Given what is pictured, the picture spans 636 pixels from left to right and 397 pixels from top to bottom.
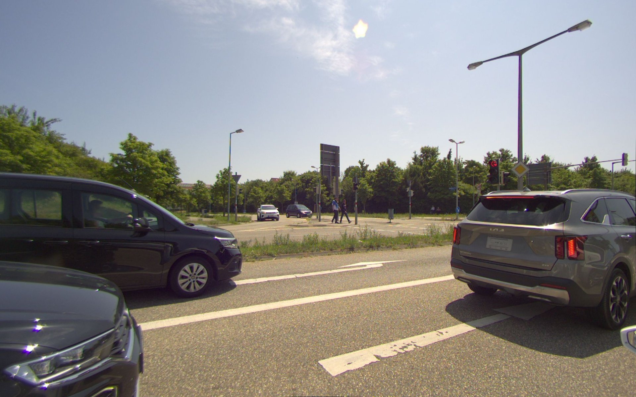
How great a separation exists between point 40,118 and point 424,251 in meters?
38.5

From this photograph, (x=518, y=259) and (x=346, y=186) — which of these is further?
(x=346, y=186)

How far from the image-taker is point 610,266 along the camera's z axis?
4.01 metres

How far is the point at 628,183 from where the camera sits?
74.4 meters

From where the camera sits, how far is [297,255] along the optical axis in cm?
870

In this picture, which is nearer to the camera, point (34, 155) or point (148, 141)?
point (34, 155)

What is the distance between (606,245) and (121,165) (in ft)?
104

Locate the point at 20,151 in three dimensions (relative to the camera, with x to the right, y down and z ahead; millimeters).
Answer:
(-17736, -2831, 19301)

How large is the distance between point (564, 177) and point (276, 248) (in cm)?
6416

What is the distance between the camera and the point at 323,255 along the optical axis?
8.85 m

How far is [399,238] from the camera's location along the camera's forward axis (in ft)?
37.5

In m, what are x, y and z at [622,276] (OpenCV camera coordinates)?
(3.91, 0.94, 4.22)

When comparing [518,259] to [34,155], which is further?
[34,155]

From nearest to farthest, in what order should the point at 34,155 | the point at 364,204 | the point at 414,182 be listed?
the point at 34,155 → the point at 414,182 → the point at 364,204

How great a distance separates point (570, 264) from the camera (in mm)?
3684

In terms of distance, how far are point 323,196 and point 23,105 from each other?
4622 cm

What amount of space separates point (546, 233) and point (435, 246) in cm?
699

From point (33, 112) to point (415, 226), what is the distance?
1388 inches

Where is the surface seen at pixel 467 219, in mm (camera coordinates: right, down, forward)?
(2112, 264, 4690)

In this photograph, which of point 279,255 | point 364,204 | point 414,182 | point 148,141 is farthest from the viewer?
point 364,204

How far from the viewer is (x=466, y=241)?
467cm

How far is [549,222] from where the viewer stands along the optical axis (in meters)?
3.89

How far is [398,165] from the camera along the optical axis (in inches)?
2642
